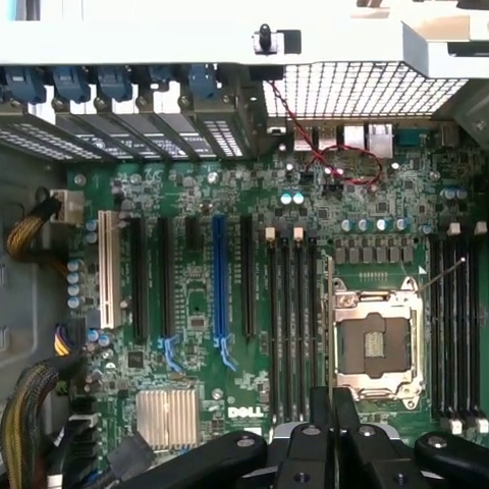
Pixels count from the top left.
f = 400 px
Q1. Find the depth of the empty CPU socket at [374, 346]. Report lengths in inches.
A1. approximately 12.2 in

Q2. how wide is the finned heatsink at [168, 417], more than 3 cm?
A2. yes

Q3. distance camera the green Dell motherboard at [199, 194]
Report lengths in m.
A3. approximately 0.308 m

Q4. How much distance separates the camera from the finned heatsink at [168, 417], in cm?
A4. approximately 30.1 cm

